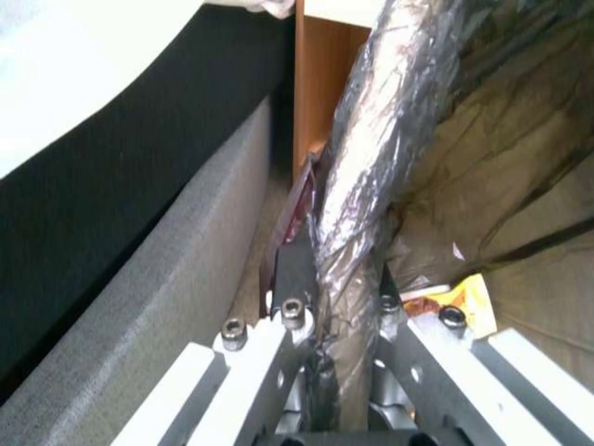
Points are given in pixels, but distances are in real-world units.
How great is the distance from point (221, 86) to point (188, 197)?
0.341 feet

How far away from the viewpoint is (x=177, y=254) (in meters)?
0.307

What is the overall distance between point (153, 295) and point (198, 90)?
16.1cm

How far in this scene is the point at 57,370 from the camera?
0.227 meters

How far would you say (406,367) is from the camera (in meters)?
0.094

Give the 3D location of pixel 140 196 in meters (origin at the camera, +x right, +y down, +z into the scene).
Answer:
(-0.145, -0.020, 0.280)

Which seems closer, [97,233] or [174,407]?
[174,407]

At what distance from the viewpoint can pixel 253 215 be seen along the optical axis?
1.688ft

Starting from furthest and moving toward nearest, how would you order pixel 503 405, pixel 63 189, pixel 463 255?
pixel 463 255 > pixel 63 189 > pixel 503 405

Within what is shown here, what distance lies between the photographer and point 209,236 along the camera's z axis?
0.348 meters

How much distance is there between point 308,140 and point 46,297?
1.407ft

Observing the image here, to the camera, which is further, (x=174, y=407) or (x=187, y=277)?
(x=187, y=277)

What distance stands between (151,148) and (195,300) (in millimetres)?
139

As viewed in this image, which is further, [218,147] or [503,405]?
[218,147]

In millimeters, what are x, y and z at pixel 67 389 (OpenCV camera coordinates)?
(-171, 92, 223)

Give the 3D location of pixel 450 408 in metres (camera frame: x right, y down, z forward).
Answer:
(0.039, 0.035, 0.077)

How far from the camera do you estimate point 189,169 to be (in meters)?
0.341

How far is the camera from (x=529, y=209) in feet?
0.763

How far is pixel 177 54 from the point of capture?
27.1 centimetres

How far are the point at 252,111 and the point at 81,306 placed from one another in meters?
0.289

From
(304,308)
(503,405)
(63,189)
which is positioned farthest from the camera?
(63,189)

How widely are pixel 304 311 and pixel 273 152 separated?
520 millimetres

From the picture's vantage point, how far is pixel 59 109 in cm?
18.1
